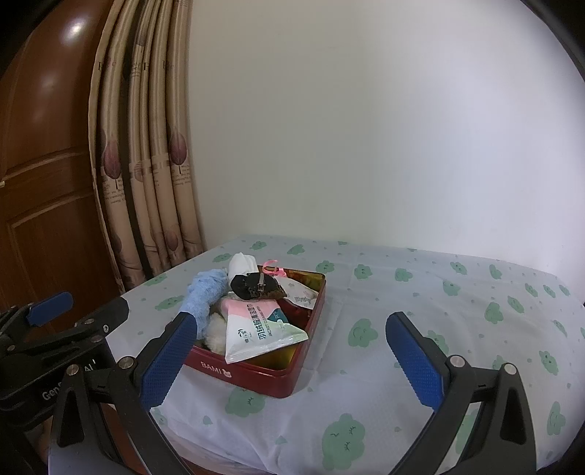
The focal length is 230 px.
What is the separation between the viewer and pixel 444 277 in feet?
1.448

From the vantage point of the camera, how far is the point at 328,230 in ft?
2.279

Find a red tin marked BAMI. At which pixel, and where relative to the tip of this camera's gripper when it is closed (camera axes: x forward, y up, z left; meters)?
(256, 376), offset (0.080, -0.100, 0.038)

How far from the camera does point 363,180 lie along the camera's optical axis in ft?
1.944

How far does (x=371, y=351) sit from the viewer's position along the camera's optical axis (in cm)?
28.0

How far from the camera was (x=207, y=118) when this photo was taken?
73.1 cm

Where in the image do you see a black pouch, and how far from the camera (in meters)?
(256, 285), 0.287 meters

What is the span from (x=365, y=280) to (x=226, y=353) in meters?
0.351

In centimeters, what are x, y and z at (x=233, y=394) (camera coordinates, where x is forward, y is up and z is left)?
(21.7, -17.1, 6.8)

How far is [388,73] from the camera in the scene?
0.437 meters

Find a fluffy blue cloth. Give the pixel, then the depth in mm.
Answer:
[207, 296], 272 mm

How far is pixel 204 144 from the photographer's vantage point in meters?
0.779

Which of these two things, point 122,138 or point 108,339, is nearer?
point 108,339

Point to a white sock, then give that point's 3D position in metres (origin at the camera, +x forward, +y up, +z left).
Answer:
(241,263), at (0.375, -0.026, 0.084)

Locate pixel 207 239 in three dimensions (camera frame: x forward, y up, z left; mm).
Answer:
(955, 39, 374)

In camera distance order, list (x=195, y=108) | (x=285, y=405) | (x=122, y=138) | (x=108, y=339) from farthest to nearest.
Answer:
(x=195, y=108)
(x=122, y=138)
(x=108, y=339)
(x=285, y=405)

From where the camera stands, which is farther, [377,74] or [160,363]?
[377,74]

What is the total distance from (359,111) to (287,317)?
55.6 centimetres

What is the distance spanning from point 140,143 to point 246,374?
0.837m

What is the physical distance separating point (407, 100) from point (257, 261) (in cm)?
60.7

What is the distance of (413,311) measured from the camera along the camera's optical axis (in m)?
0.350
